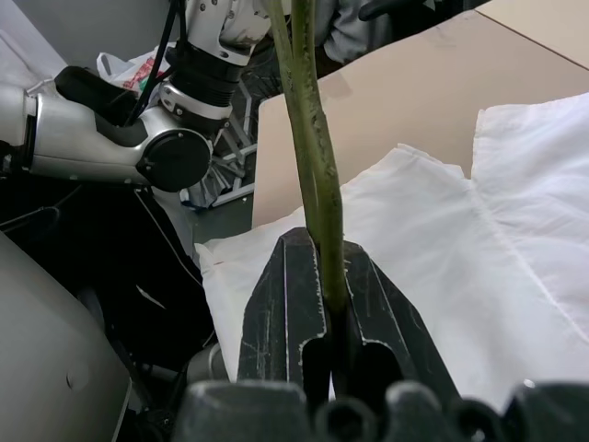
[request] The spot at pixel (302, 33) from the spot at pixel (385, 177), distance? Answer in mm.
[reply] 322 millimeters
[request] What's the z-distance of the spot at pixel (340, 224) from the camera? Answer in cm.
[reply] 6.8 centimeters
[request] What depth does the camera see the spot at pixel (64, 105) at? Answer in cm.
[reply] 29.4 centimeters
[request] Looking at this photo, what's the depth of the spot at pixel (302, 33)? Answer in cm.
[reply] 6.5 centimeters
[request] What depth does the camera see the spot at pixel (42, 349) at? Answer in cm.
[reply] 23.0 centimeters
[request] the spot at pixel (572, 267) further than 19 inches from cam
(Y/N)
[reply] N
